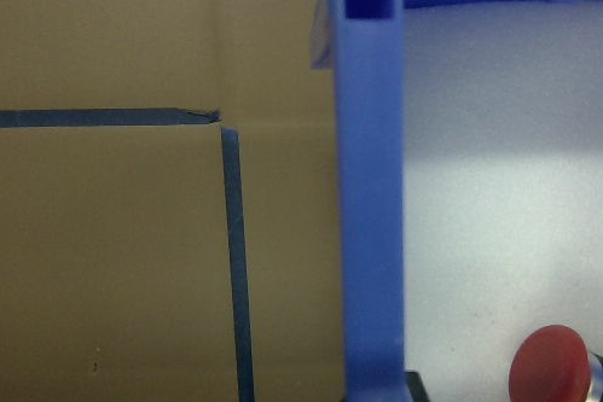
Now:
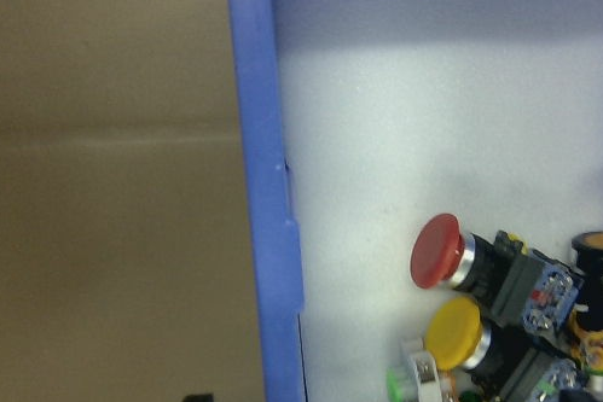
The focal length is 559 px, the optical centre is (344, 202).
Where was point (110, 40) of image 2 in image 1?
out of view
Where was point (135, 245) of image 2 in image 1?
out of view
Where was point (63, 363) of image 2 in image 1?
out of view
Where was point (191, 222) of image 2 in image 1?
out of view
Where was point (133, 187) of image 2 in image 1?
out of view
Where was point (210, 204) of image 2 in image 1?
out of view
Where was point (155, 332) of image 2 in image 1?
out of view
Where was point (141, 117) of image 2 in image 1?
out of view
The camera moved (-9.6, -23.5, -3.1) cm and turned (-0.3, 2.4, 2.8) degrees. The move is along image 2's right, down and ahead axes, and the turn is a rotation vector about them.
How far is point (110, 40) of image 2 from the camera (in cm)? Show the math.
Match in image 1: out of view, so can't triangulate
Depth ≈ 26.2 cm
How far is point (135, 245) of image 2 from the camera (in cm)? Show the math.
Match in image 1: out of view, so can't triangulate
Depth ≈ 28.4 cm
